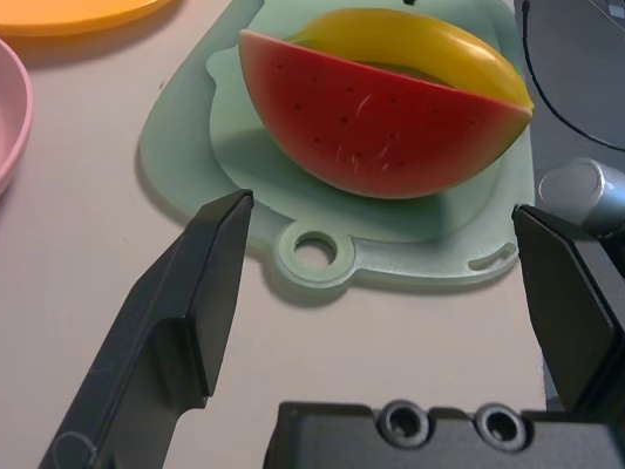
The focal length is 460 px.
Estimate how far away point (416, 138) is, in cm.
19.2
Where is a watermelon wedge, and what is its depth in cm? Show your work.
Location: (380, 134)
Endpoints: (251, 97), (489, 163)
Apparent size = sqrt((489 - 251)**2 + (163 - 97)**2) = 247 px
True size ~ 10.6 cm
Depth = focal length * true size / apparent size = 460 * 10.6 / 247 = 19.7 cm
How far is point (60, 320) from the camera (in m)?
0.17
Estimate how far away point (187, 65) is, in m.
0.26
